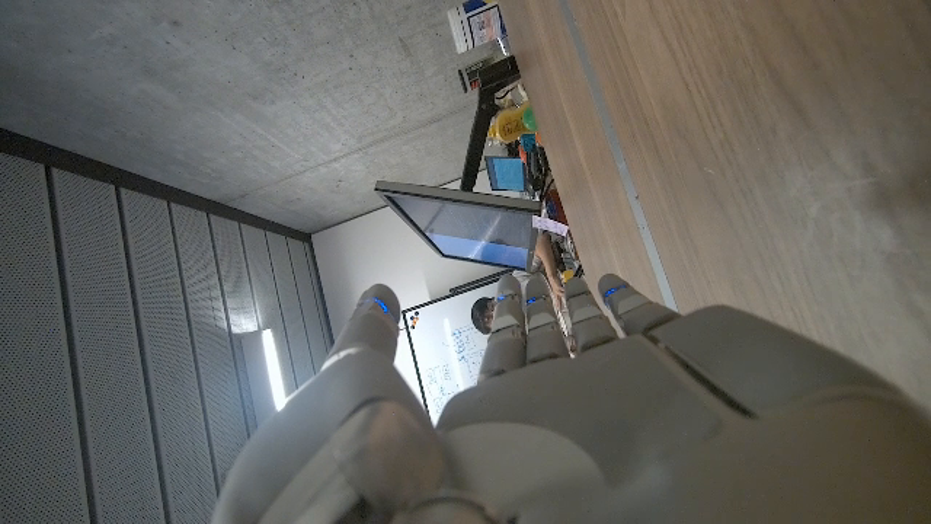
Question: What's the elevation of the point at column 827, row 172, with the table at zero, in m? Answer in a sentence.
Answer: Measured up from the table, the point at column 827, row 172 is at 0.000 meters.

